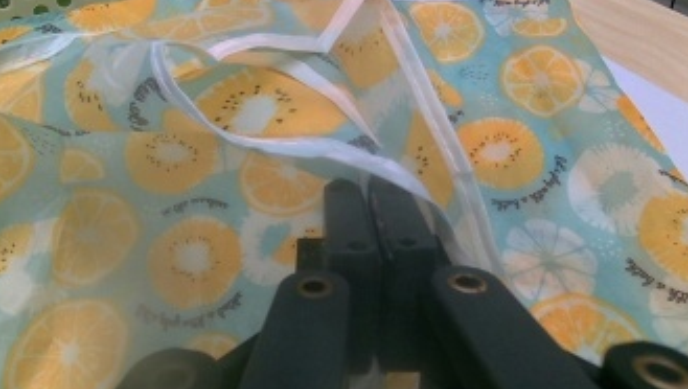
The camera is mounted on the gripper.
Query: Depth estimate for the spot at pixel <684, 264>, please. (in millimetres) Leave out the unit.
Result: 203
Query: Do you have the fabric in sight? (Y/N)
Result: Y
